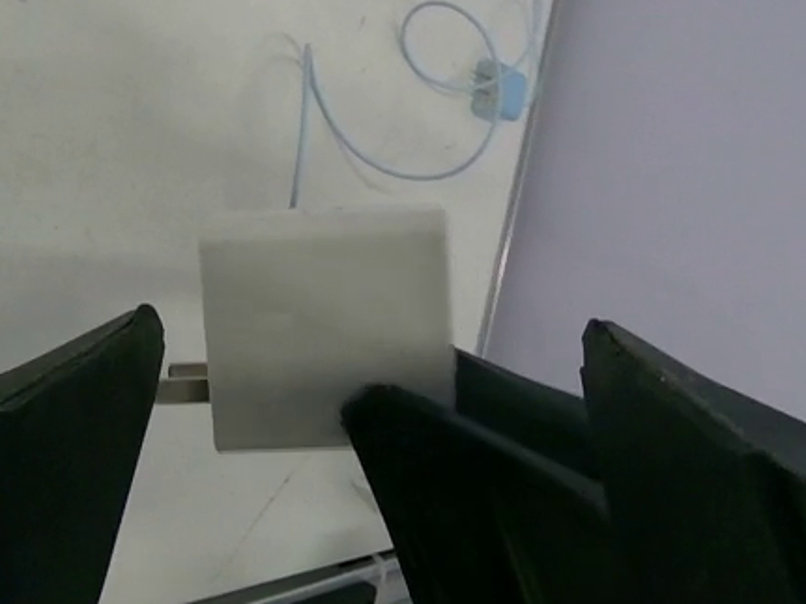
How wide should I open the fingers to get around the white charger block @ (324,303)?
Approximately 54 mm.
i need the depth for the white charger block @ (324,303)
Approximately 160 mm.
